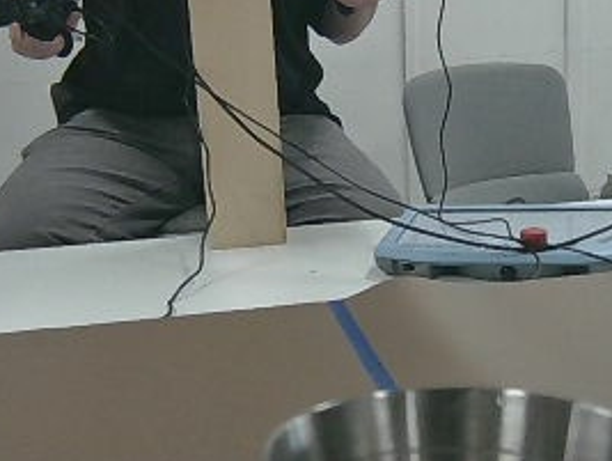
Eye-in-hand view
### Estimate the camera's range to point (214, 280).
1178 millimeters

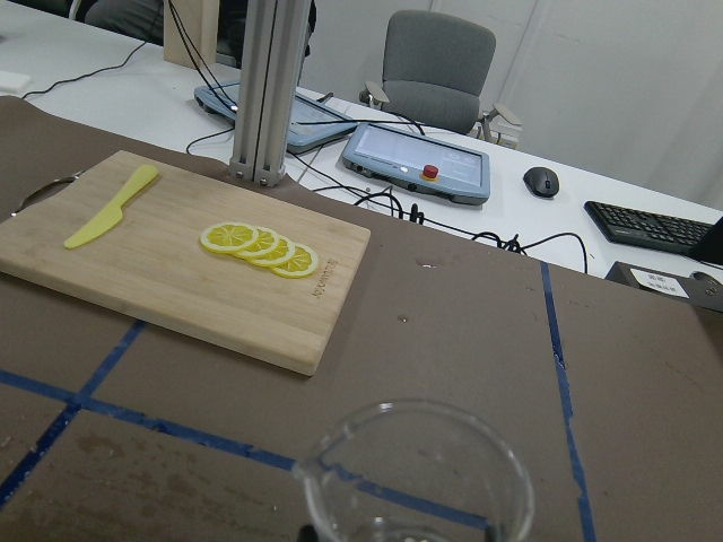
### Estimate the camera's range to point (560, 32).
2245 millimeters

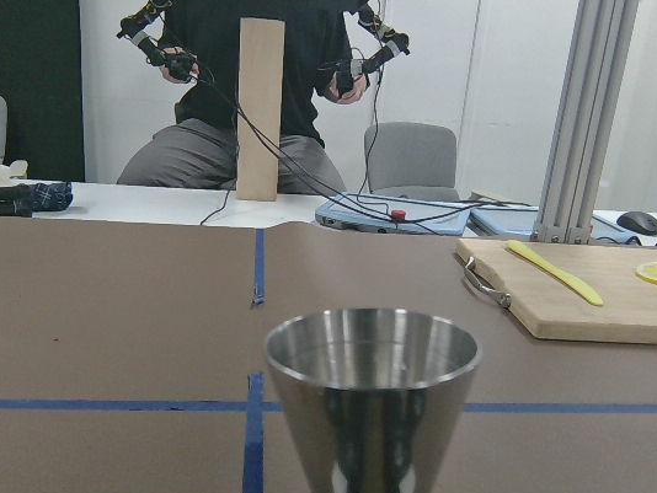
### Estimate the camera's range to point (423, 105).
2615 millimeters

